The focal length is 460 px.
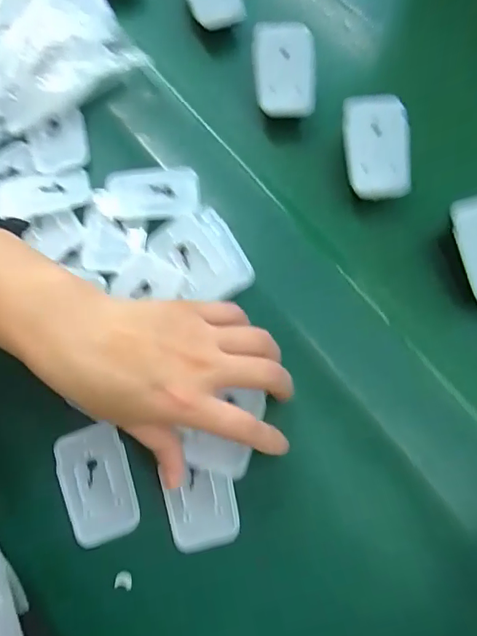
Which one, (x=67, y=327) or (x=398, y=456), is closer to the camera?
(x=67, y=327)

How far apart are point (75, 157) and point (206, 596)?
339 mm

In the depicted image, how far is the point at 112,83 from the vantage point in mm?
369

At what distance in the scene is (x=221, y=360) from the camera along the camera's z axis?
0.252 metres

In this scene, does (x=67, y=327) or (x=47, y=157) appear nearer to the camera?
(x=67, y=327)

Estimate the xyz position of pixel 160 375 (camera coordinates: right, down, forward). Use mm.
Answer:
(-40, 30, 236)

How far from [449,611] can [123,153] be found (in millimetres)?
403

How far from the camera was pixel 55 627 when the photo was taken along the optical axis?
29.9cm

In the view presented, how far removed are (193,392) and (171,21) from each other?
1.134ft

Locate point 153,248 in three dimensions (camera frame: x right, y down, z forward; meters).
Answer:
(-0.063, -0.051, 0.340)

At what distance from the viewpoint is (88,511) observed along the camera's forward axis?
0.299 meters

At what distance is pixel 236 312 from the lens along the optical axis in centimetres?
28.1

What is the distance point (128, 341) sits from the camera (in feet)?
0.773

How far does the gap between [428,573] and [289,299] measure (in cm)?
21.2

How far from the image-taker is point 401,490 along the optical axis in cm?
31.4

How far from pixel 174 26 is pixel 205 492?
0.388m

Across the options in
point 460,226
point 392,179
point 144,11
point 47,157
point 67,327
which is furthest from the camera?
point 144,11

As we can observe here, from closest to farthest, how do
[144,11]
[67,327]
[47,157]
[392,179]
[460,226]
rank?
[67,327] < [460,226] < [392,179] < [47,157] < [144,11]

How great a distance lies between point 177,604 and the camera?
0.312 meters

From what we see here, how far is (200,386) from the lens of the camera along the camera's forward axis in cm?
24.1

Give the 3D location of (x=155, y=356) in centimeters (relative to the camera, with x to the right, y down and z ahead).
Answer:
(-4.3, 2.0, 23.9)

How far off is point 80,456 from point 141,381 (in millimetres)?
108

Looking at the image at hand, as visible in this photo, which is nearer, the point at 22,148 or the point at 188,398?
the point at 188,398
